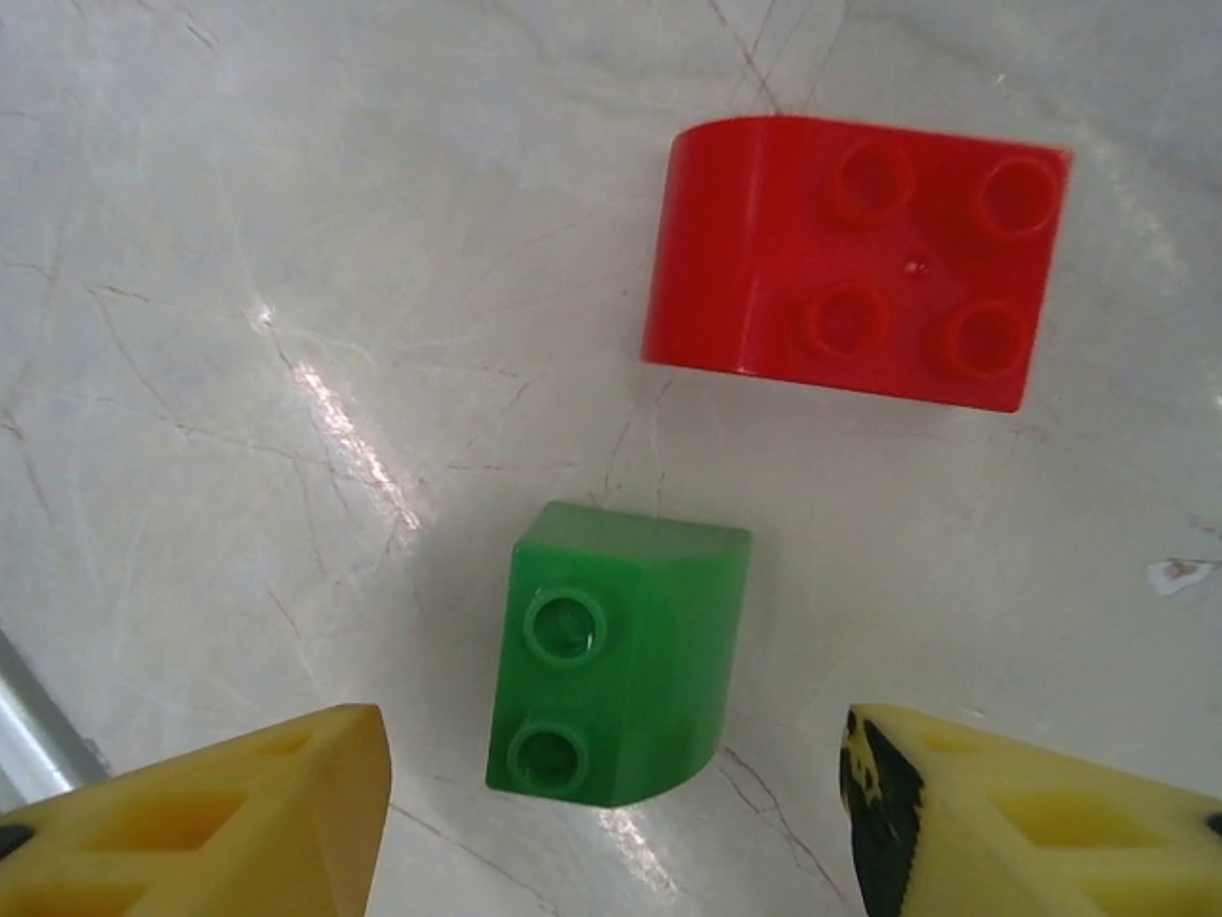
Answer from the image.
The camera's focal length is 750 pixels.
**Question:** In this photo, which way should my eyes move to go from the green lego at (625,602) to the red lego at (842,256), left or right?
**Answer:** Right

**Question:** Assuming the lens faces south, is the green lego at (625,602) west or east of the red lego at (842,256)?
**Answer:** East

**Question:** If you swept your eyes up from the bottom edge of the picture, which of the green lego at (625,602) or the red lego at (842,256) would you come to first?
**Answer:** The green lego

